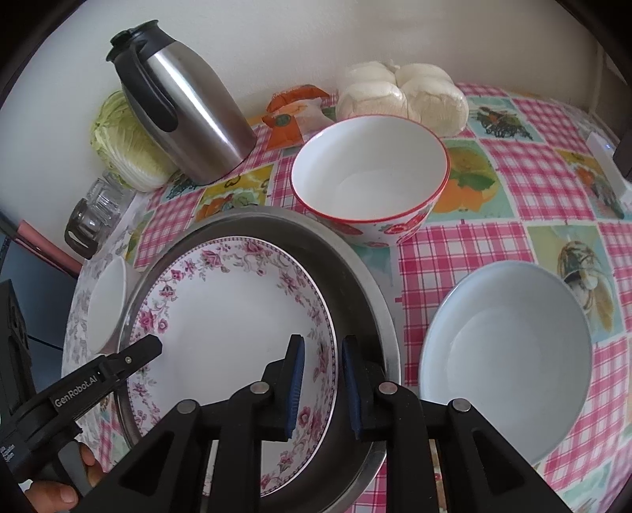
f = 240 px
Point (238, 164): more than 190 millimetres from the lens or not? Answer yes or no.
Answer: Yes
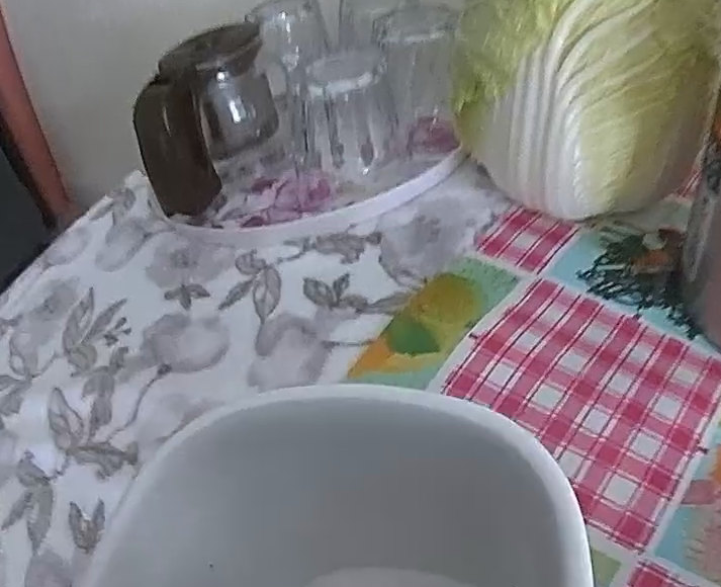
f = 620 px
Point (481, 492): more than 200 millimetres from the lens or not? Answer yes or no.
Answer: No
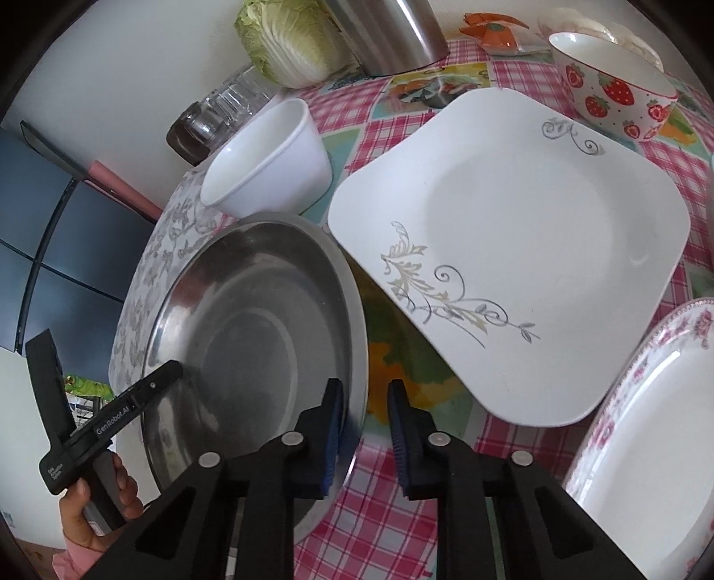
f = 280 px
Point (413, 306): more than 90 millimetres from the lens or not? Answer yes or no.
Answer: Yes
